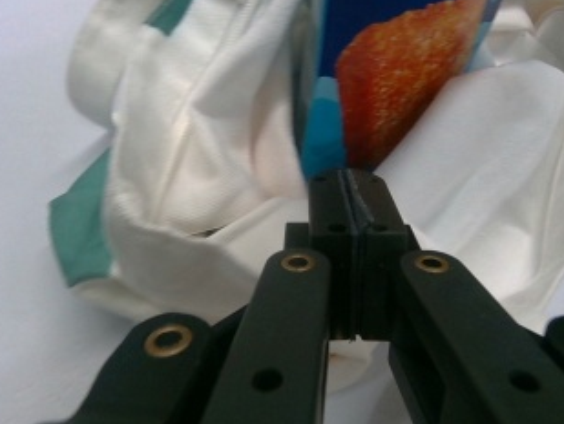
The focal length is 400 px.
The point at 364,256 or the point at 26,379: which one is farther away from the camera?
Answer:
point at 26,379
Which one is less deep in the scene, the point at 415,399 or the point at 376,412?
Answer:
point at 415,399
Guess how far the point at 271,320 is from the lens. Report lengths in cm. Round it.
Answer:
6
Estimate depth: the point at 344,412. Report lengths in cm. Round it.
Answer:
16
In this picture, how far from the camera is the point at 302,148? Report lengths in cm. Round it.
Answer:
16
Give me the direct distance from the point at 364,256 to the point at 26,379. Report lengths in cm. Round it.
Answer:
15
